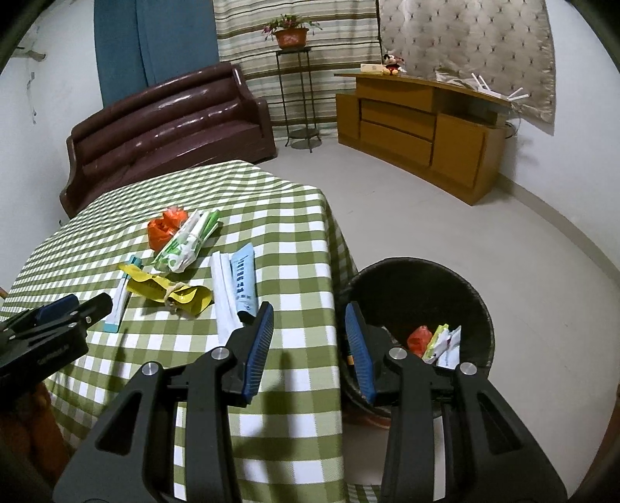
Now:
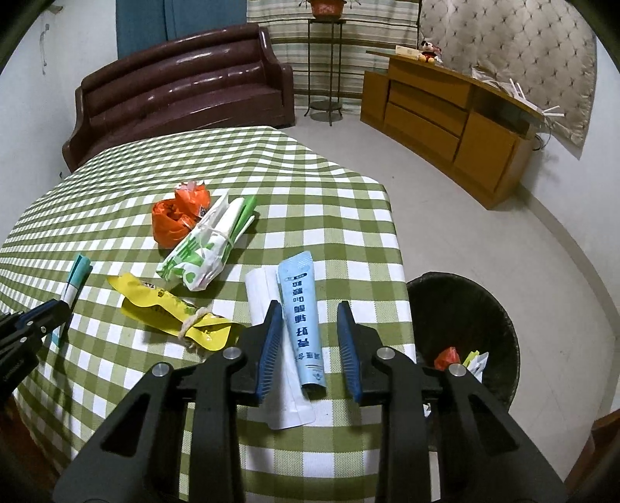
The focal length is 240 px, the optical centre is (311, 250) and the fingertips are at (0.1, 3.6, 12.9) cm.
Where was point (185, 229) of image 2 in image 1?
[170, 236]
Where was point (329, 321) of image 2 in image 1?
[263, 280]
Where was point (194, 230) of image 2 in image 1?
[176, 234]
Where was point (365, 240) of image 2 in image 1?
[296, 228]
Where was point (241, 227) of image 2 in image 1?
[208, 230]
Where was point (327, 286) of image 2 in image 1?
[263, 259]
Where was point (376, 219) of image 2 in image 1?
[307, 213]
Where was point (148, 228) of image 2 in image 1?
[146, 244]
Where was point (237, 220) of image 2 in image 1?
[205, 226]
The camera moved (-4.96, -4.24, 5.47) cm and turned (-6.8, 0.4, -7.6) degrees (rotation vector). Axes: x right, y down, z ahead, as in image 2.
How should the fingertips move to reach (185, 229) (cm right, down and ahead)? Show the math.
Match in image 1: (170, 236)
Lens distortion: too large to triangulate
Depth ≈ 15.2 cm
Right of the camera ≈ -8.8 cm
Down from the camera ≈ -1.5 cm
Offset = (right, down, depth) − fingertips = (-8.8, -1.5, 15.2) − (0.1, 3.6, 12.9) = (-8.9, -5.1, 2.3) cm
If I closed now, would that point be between the fingertips? no
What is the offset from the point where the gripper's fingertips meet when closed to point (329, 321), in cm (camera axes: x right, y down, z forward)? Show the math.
Match in image 1: (263, 280)
Lens distortion: small
Corrected for the turn = (263, 280) rotated by (6.8, -0.4, 7.6) degrees = (260, 245)
Parallax in y = 245 − 321 = -76 px
Pixels from centre = 245 − 250 = -5 px
Depth = (focal length × move down − pixels from centre × move ahead) / parallax = (240 × (-4.24) − (-5) × 5.47) / (-76) = (-1017.6 − (-27.35)) / (-76) = -990.25 / (-76) = 13.0 cm
Right of the camera = (x − centre x) × depth / focal length = (329 − 311) × 13.0 / 240 = 1.0 cm
Down from the camera = (y − centre y) × depth / focal length = (321 − 250) × 13.0 / 240 = 3.8 cm
Offset = (right, down, depth) − fingertips = (1.0, 3.8, 13.0) − (0.1, 3.6, 12.9) = (0.9, 0.2, 0.1) cm
If I closed now, would that point be between the fingertips? yes
